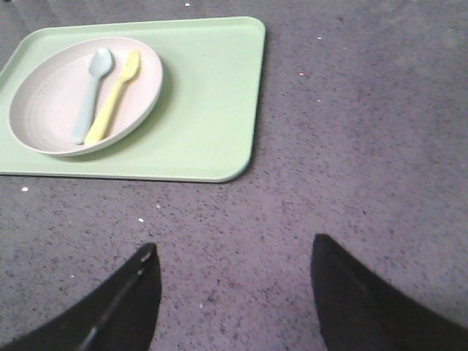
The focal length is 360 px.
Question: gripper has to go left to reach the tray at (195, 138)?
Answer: yes

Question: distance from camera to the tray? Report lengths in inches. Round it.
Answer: 16 inches

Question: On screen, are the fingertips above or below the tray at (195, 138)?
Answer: below

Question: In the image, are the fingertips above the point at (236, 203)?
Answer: no

